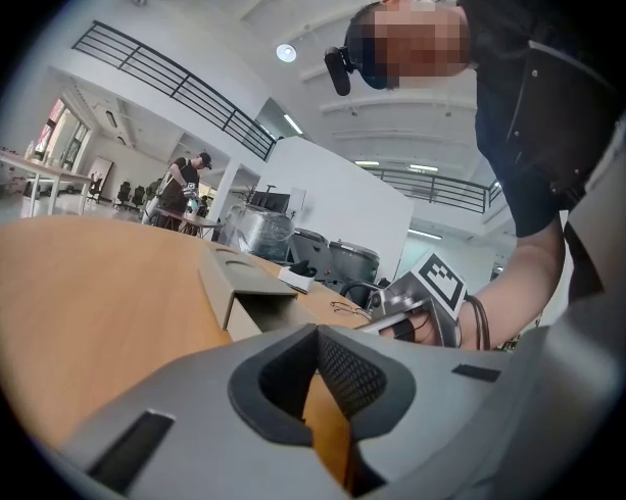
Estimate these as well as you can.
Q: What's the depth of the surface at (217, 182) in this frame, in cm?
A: 743.8 cm
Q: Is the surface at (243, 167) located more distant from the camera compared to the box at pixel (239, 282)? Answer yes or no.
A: yes
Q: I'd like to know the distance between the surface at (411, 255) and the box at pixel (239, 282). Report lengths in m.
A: 6.168 m
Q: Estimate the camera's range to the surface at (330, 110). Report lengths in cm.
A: 543.6 cm
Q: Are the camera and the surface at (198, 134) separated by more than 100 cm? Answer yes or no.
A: yes
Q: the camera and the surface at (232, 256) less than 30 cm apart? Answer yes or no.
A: no
